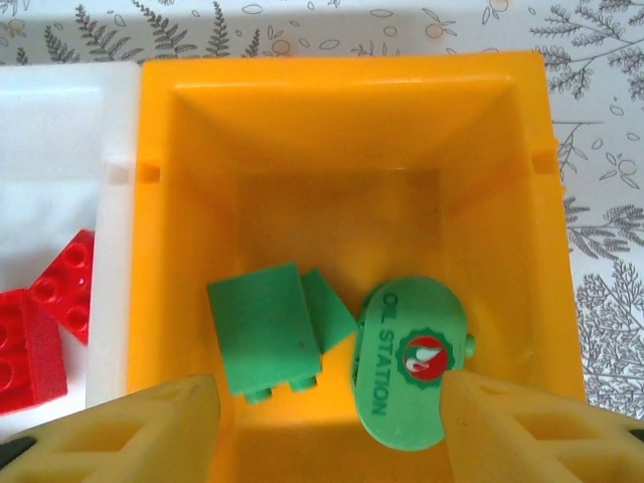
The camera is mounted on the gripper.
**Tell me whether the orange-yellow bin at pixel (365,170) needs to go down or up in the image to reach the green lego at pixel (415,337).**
down

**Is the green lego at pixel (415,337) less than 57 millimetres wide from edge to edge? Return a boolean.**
true

